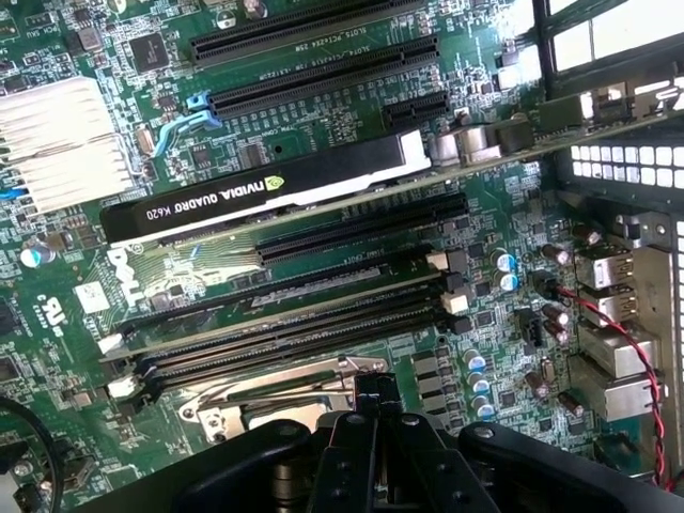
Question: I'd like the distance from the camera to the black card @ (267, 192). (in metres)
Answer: 0.11 m

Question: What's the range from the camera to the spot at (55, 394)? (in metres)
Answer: 0.20 m

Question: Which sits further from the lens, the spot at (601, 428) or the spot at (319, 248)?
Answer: the spot at (601, 428)

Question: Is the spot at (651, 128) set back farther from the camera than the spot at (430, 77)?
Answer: no

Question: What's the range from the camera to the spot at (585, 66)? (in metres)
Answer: 0.14 m

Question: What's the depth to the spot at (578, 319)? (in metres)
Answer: 0.20 m

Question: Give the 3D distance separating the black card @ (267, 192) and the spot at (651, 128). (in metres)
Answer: 0.11 m

